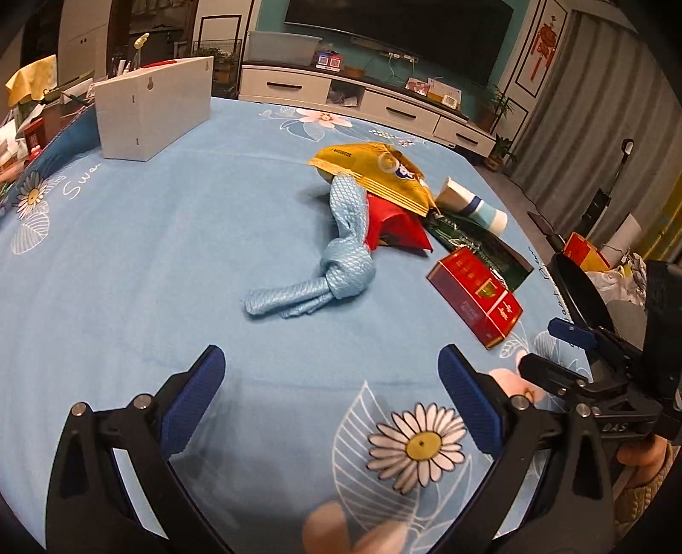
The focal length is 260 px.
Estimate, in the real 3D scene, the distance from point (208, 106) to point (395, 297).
425 millimeters

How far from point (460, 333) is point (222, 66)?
2045 millimeters

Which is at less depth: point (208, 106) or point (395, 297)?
Point (395, 297)

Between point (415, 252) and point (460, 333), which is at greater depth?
Point (415, 252)

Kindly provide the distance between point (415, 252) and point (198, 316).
197 millimeters

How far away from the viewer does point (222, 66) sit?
1280 millimeters

